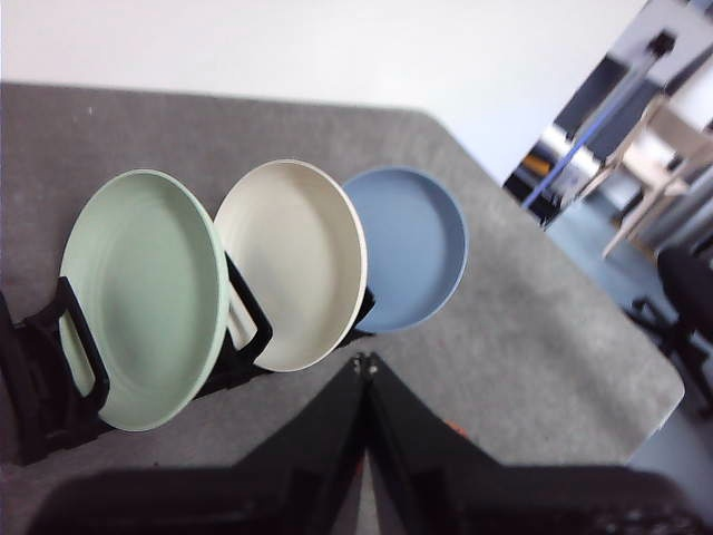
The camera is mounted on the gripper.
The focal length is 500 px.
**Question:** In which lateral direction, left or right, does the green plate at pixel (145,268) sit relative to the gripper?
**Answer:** left

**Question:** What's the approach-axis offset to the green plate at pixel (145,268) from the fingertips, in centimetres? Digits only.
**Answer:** 28.8

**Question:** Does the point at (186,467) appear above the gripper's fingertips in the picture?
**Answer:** no

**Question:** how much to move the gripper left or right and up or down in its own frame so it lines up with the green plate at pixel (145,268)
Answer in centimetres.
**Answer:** 18.2 to the left, then 7.6 down

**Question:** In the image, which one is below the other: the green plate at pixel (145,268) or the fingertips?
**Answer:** the fingertips

